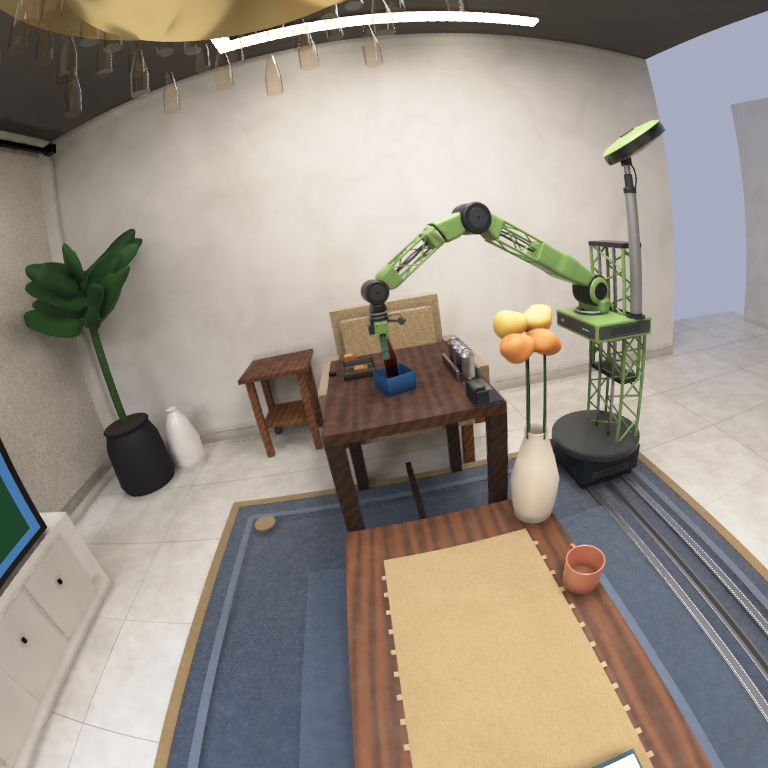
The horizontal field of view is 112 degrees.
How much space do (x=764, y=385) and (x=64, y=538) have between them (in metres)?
4.934

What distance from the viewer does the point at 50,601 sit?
1.094 metres

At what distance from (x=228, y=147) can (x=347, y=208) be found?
1.015m

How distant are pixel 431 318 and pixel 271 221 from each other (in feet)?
4.370

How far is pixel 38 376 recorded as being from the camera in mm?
1977

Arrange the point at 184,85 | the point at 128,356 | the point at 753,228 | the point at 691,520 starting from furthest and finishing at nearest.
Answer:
the point at 753,228 → the point at 128,356 → the point at 184,85 → the point at 691,520

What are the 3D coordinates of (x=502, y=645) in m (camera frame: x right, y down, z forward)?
(0.285, 0.630, 0.770)

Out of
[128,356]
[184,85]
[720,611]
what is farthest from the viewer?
[128,356]

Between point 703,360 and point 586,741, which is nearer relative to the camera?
point 586,741

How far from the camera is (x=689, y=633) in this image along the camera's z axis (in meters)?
0.883

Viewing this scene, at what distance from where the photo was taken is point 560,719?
21.58 inches

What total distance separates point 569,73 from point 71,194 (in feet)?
13.855

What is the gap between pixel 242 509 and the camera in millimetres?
2126

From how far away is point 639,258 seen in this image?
1.338 meters

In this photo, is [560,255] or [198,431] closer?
[560,255]

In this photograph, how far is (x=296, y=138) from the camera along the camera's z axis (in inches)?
93.00

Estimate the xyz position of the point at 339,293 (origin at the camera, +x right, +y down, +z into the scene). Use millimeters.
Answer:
(-324, -658, 2791)

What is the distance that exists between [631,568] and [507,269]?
2.271 m

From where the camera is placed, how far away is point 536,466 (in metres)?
1.086

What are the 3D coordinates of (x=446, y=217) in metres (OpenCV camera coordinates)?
(0.223, -0.593, 1.302)

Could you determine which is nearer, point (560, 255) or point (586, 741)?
point (586, 741)

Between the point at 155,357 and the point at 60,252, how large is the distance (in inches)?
50.62

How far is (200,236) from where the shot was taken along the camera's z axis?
8.315 feet
